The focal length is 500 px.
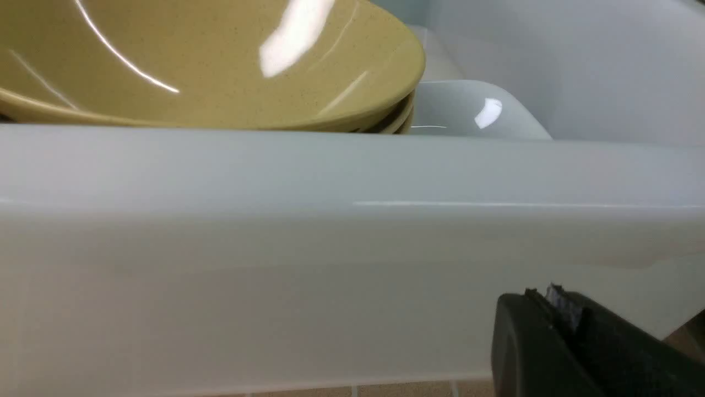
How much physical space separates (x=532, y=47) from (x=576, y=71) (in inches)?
2.47

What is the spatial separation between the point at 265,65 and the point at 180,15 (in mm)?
61

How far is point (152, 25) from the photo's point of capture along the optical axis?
314mm

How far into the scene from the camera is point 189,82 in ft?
1.06

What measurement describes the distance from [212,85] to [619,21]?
0.860 feet

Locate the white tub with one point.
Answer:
(352,231)

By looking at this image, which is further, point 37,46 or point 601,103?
point 601,103

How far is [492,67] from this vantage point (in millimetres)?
465

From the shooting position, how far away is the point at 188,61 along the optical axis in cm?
32.4

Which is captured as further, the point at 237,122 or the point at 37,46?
the point at 237,122

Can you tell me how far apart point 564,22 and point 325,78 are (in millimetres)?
191

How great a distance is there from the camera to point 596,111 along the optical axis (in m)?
0.33

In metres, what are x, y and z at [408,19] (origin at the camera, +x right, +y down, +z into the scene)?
(0.063, -0.219, 0.591)

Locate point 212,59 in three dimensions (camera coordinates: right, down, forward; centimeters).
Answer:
(-9.3, -9.5, 32.8)

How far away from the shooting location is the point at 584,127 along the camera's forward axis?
1.126ft

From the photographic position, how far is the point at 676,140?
270 mm

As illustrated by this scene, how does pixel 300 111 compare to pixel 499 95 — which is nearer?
pixel 300 111

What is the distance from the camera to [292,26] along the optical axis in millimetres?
328
